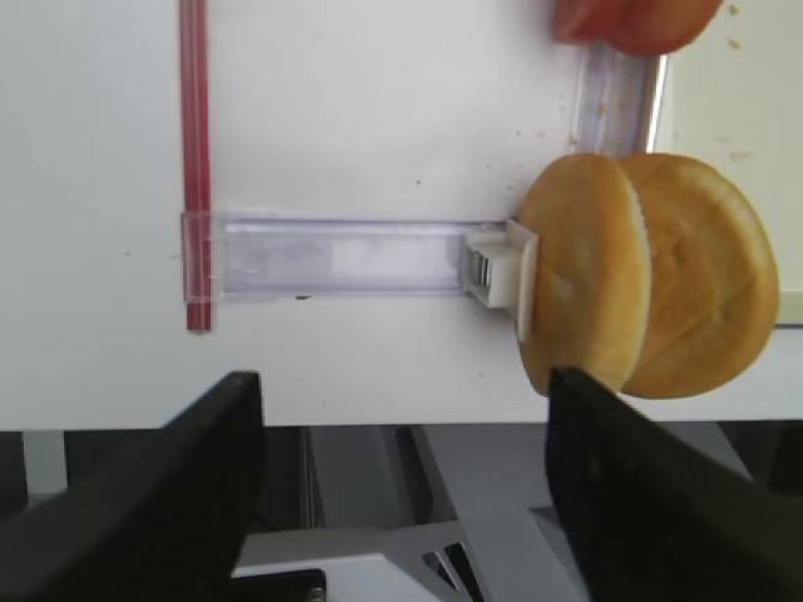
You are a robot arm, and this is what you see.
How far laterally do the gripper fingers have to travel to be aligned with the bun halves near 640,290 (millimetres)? right 71 millimetres
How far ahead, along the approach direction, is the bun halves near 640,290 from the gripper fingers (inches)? ~2.6 inches
